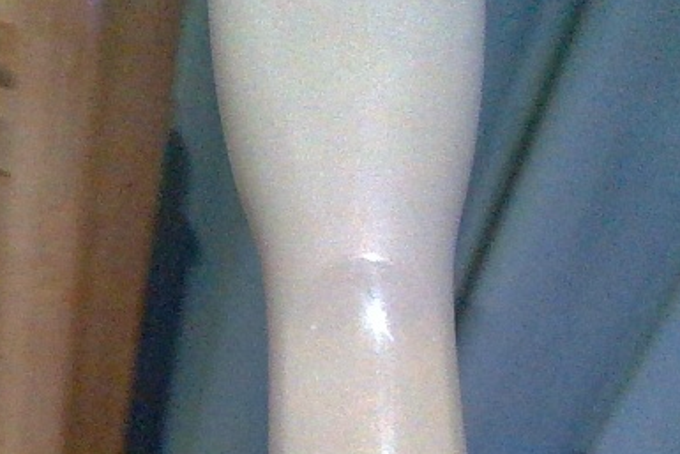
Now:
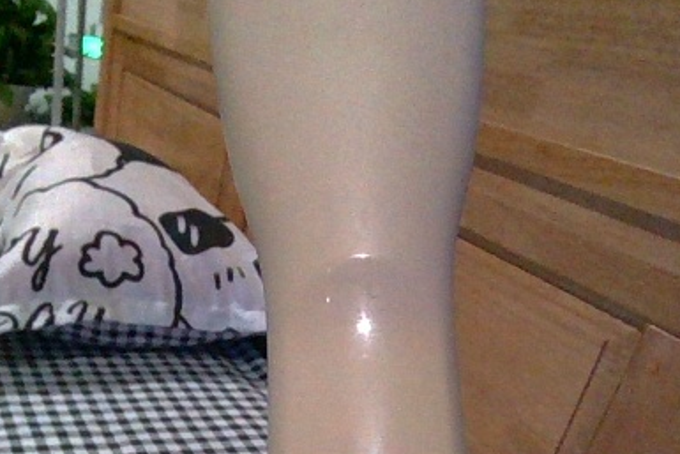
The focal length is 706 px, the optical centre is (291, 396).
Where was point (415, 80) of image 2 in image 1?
[423, 86]
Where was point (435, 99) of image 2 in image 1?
[443, 105]
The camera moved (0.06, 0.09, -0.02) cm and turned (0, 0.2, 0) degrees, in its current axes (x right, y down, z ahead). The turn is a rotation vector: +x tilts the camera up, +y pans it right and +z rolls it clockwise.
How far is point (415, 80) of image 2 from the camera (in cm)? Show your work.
In image 1: (423, 86)
Lens distortion: small
Without the rotation = (423, 86) rotated by (0, -0.2, 0) degrees = (420, 86)
Parallax in y = 86 − 80 = 6 px, too small to triangulate
Estimated depth ≈ 9.0 cm
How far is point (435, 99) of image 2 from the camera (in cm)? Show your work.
In image 1: (443, 105)
Lens distortion: small
Without the rotation = (443, 105) rotated by (0, -0.2, 0) degrees = (440, 105)
Parallax in y = 105 − 99 = 6 px, too small to triangulate
Estimated depth ≈ 9.1 cm
